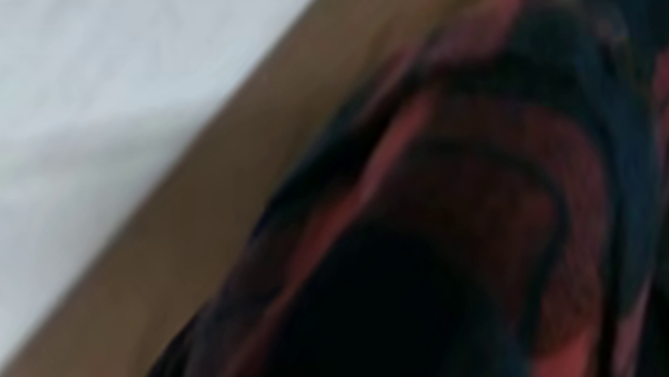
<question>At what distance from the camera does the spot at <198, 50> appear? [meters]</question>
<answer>0.465 meters</answer>
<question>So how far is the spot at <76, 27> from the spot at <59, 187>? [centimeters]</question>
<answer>10.6 centimeters</answer>
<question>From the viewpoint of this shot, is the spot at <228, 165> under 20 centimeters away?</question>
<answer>no</answer>
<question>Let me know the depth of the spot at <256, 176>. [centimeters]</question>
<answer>46.9 centimeters</answer>
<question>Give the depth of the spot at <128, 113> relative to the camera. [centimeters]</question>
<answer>45.1 centimeters</answer>
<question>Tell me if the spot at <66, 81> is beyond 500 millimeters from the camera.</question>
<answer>no</answer>
